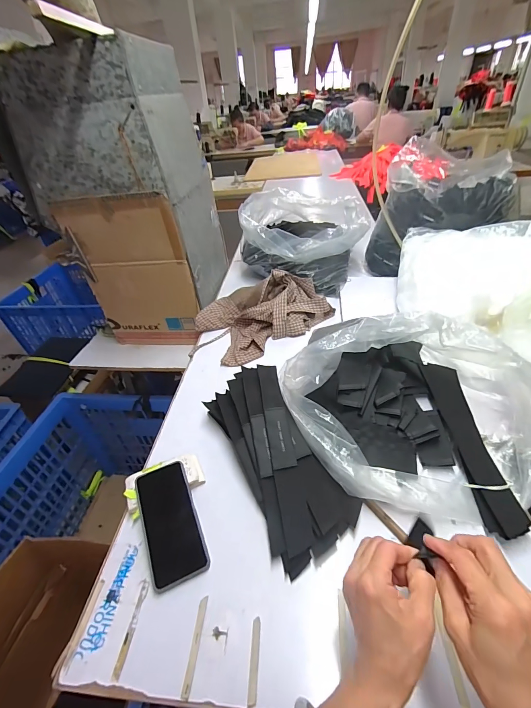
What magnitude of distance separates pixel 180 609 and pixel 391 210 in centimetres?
106.6

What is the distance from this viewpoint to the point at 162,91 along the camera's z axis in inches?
28.71

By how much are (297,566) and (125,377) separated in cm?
85.6

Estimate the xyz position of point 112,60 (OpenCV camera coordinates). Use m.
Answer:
(-0.286, -0.549, 0.594)

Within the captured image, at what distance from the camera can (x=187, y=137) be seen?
2.762 feet

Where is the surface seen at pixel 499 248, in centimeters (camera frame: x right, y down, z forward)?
(47.8, -21.5, 64.9)

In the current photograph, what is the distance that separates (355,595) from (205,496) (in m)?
0.30

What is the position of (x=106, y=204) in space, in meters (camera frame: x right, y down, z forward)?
(-0.365, -0.342, 0.728)

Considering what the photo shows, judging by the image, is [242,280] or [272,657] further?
[242,280]

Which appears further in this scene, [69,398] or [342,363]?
[69,398]

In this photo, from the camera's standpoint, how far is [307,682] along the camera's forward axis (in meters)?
0.36

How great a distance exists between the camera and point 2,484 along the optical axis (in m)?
0.91

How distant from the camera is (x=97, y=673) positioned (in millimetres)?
369

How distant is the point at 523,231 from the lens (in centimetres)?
64.2

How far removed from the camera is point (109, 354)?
3.217 feet

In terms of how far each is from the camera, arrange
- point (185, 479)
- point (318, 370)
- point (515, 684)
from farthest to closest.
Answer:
1. point (318, 370)
2. point (185, 479)
3. point (515, 684)

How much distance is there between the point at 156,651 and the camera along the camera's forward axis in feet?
1.25

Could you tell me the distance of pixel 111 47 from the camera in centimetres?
58.4

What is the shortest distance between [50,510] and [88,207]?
3.329 feet

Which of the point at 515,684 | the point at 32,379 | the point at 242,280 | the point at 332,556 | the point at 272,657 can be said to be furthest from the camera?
the point at 32,379

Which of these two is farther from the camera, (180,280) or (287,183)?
(287,183)

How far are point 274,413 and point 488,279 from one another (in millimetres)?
508

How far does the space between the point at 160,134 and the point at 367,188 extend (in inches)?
66.84
